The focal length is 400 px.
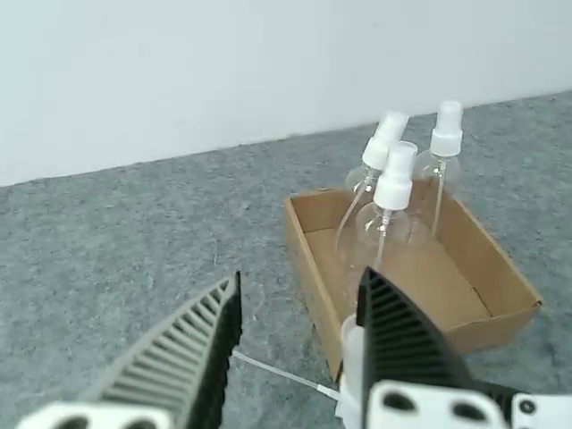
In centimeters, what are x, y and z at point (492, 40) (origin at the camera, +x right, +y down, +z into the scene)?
(28.3, -24.0, 55.2)

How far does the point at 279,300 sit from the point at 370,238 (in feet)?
0.349

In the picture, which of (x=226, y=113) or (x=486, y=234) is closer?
(x=486, y=234)

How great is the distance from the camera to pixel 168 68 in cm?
43.3

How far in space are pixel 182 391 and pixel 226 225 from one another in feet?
1.128

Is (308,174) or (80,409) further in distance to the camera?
(308,174)

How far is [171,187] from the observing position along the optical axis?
461mm

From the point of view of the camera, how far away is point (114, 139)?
46.4 centimetres

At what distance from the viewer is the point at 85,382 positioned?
0.985 ft

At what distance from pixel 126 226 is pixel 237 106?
193mm

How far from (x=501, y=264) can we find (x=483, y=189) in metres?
0.171

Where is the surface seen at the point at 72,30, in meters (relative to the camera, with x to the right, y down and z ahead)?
(-0.200, -0.175, 0.380)

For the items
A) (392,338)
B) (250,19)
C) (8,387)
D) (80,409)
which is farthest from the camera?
(250,19)

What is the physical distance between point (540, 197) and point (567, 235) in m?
0.059

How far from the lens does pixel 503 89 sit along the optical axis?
621 millimetres

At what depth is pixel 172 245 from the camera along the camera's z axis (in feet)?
1.307

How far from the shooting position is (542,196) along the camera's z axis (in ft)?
1.529

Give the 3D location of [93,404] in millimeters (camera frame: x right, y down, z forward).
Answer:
(-35, 34, 73)

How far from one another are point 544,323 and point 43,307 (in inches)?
16.85

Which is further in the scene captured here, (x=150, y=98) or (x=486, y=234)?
(x=150, y=98)

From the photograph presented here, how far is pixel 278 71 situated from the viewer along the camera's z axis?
18.80 inches

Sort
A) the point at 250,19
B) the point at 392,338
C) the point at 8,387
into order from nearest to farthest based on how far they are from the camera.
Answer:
the point at 392,338
the point at 8,387
the point at 250,19

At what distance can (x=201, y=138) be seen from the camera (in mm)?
502
